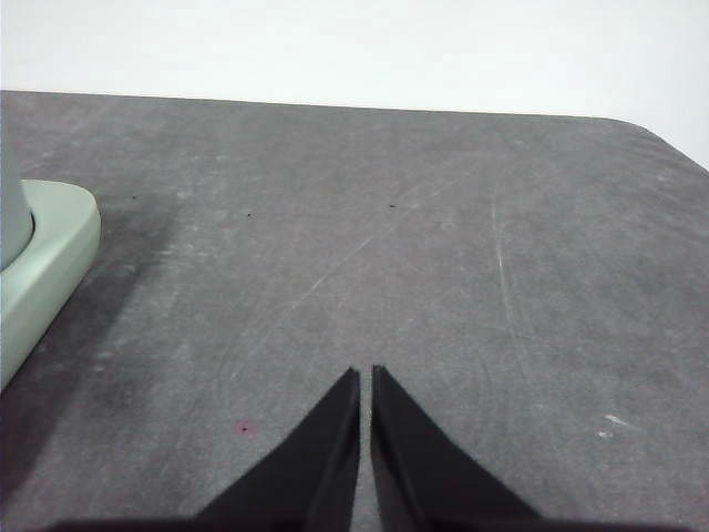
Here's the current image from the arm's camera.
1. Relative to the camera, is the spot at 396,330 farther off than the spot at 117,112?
No.
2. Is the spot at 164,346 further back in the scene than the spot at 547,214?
No.
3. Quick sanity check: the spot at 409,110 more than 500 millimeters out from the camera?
Yes.
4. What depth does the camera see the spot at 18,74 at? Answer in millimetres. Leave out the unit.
659
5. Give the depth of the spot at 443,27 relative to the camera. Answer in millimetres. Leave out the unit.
646
